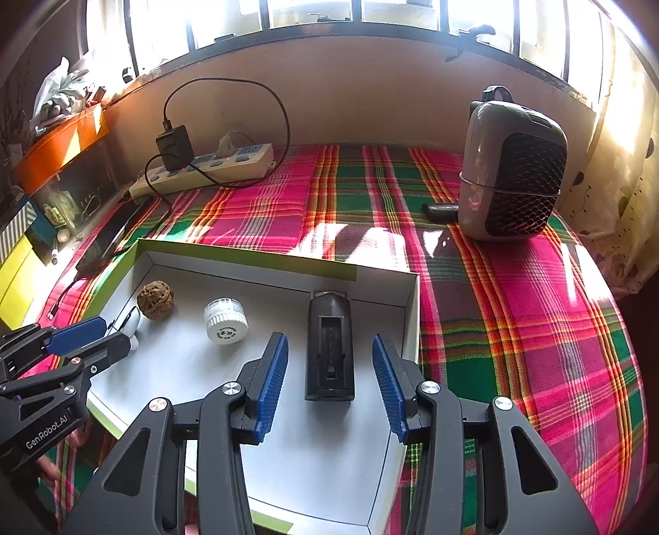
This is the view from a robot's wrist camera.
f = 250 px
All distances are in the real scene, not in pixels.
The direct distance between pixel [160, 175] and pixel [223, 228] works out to 21.9 centimeters.
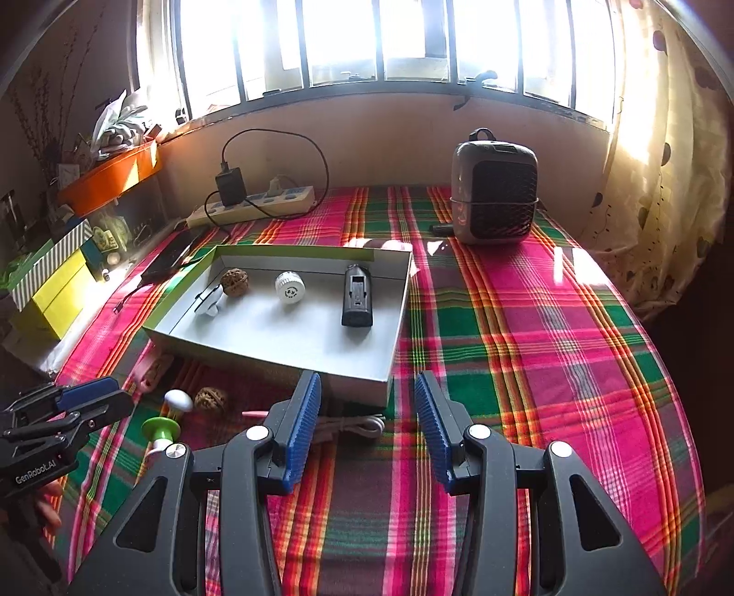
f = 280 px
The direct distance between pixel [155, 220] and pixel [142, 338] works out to 41.3 centimeters.
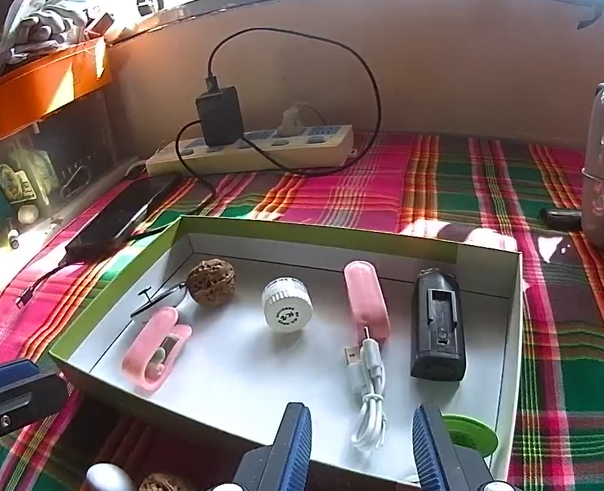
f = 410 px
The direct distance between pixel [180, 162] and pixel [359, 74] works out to 24.3 centimeters.
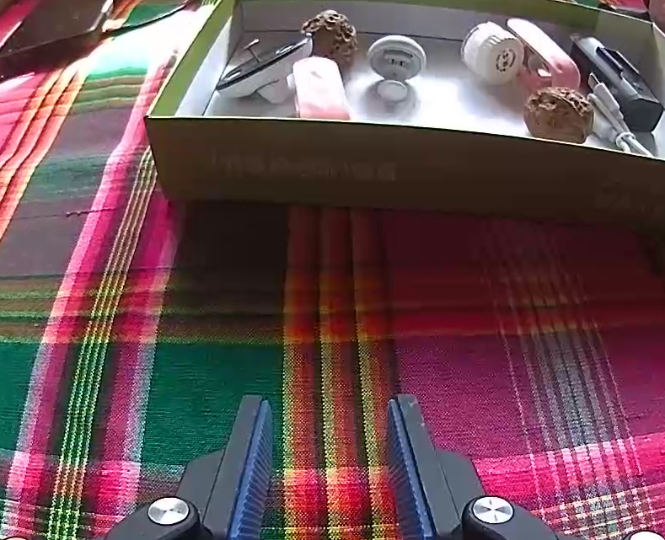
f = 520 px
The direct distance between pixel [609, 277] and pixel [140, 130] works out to 19.7 centimeters.
